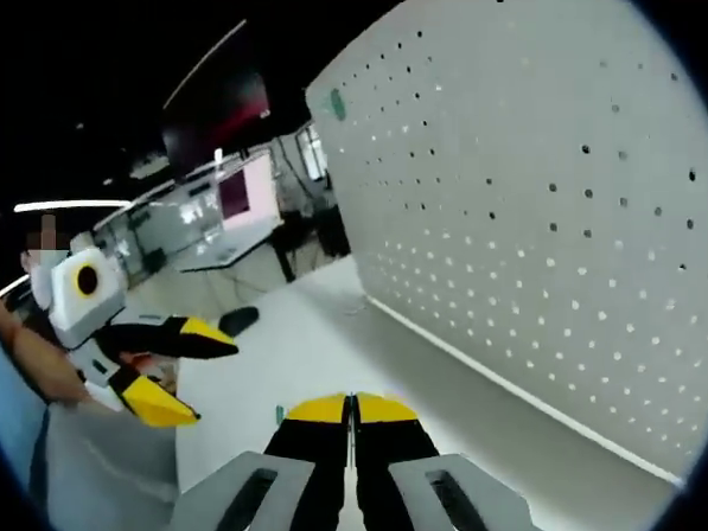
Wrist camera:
the spot at (479,101) depth value: 0.130m
Euclidean the spot at (346,382)–the spot at (495,308): 0.193m
proximity winner the spot at (275,218) vs the spot at (389,196): The spot at (389,196)
